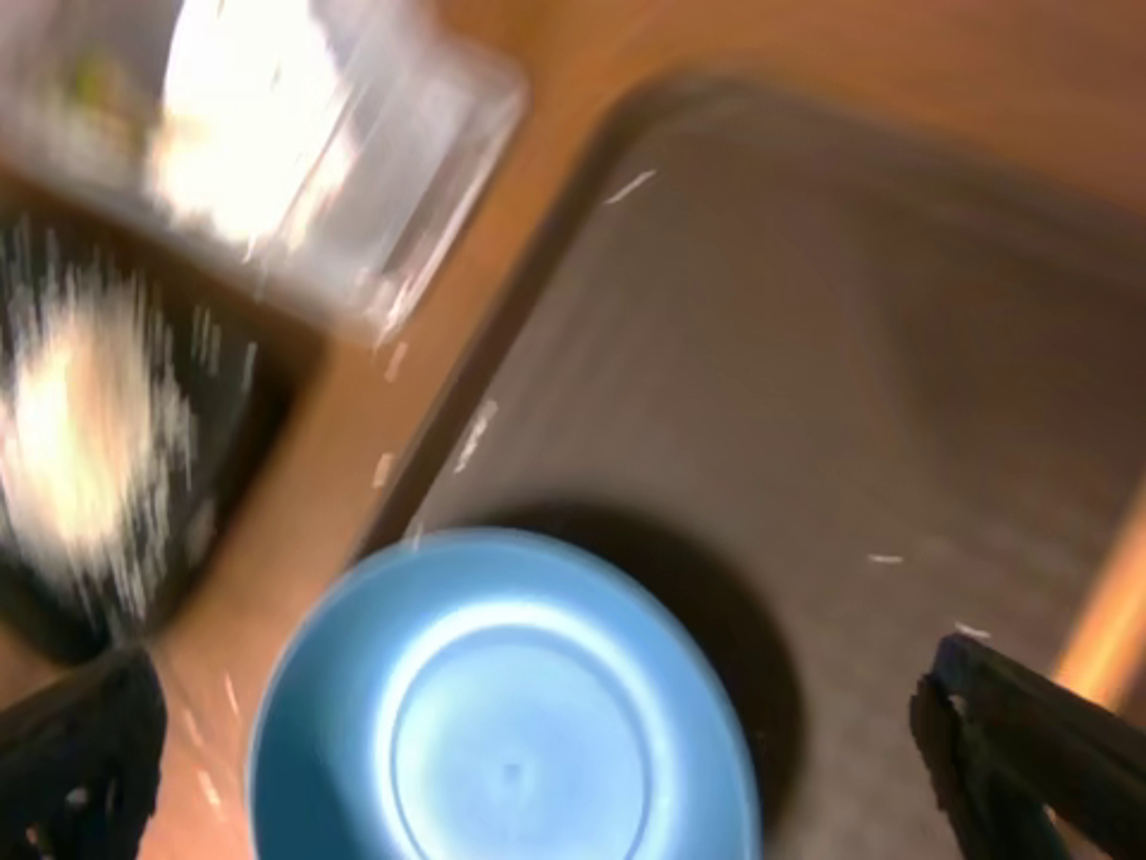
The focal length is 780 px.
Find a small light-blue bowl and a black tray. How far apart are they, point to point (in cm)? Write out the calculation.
Small light-blue bowl: pixel (495, 725), depth ≈ 34.1 cm
Black tray: pixel (812, 390), depth ≈ 32.6 cm
Offset in the image plane ≈ 19.9 cm
Depth offset = 34.1 − 32.6 = 1.5 cm
Distance = √(offset in the image plane² + depth offset²) = √(19.9² + 1.5²) = 20.0 cm
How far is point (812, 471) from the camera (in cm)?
32.1
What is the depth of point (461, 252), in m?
0.38
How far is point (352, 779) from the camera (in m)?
0.35
